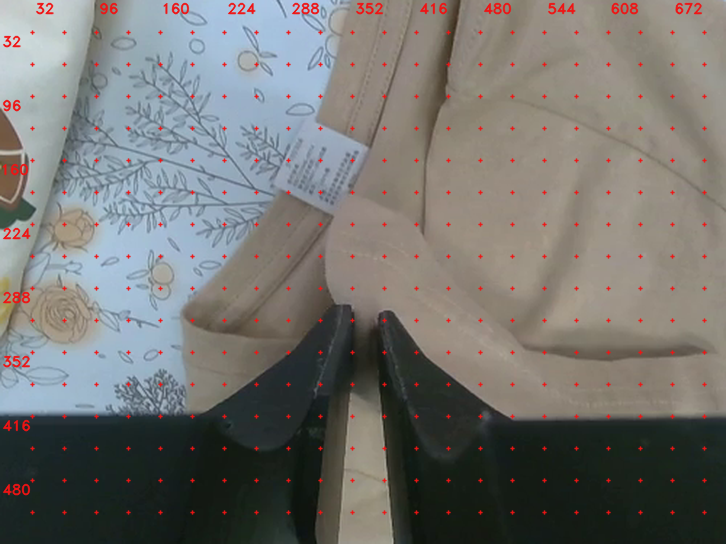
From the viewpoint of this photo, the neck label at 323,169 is 22.4 centimeters away.
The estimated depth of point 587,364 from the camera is 23.0 centimeters.
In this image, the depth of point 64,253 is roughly 25.1 centimeters.
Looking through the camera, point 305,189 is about 22.4 centimeters away.
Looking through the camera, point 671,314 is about 22.8 centimeters away.
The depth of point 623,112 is 21.8 centimeters.
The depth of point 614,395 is 23.0 centimeters.
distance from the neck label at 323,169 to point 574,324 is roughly 12.0 centimeters
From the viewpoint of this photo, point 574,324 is 23.3 centimeters away.
